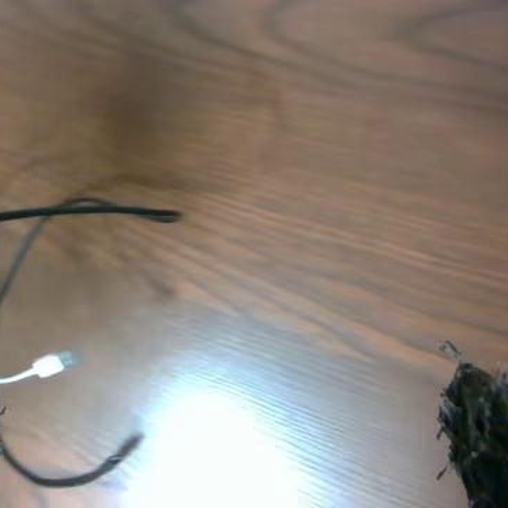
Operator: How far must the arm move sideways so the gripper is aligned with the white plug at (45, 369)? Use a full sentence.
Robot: The lateral move that lines the hand up with the white plug at (45, 369) is 15.5 centimetres to the left.
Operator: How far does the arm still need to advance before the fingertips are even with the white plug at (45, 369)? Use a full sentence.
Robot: Along where the gripper points, the separation between its tips and the white plug at (45, 369) is 28.4 centimetres.
